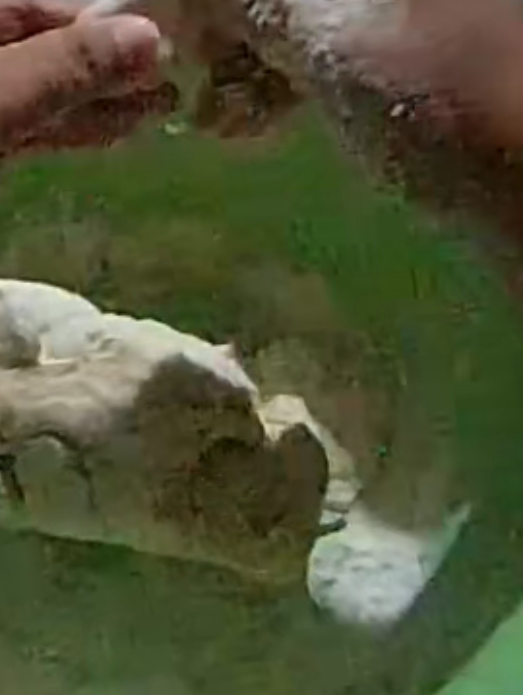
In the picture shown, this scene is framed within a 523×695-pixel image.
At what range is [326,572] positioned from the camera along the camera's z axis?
424mm

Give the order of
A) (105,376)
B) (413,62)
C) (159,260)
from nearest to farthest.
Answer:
(413,62), (105,376), (159,260)

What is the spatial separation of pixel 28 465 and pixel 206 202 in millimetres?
141

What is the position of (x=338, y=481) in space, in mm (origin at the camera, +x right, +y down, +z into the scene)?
(29, 52, 432)

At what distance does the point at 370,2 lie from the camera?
0.296 meters

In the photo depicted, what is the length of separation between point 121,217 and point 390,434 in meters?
0.144

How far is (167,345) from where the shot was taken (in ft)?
1.254

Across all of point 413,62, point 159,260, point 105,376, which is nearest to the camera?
point 413,62

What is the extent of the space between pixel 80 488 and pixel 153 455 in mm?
29

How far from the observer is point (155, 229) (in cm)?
46.5

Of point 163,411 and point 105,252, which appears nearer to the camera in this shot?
point 163,411

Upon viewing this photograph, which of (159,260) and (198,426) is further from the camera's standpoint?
(159,260)

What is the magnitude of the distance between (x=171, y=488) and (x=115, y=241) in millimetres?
137

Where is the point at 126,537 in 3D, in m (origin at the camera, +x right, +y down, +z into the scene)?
(-0.046, 0.065, 0.376)

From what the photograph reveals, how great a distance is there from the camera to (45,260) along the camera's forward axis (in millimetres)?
467

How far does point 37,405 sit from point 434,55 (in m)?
0.169

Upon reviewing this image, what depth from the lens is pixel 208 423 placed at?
379 millimetres

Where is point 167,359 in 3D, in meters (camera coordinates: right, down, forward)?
(-0.032, 0.004, 0.376)

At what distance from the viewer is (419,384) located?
0.423 meters

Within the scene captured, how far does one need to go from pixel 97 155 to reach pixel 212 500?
6.49 inches

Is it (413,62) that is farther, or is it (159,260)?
(159,260)

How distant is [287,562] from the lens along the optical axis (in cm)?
39.1

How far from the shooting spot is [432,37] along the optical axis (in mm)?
302
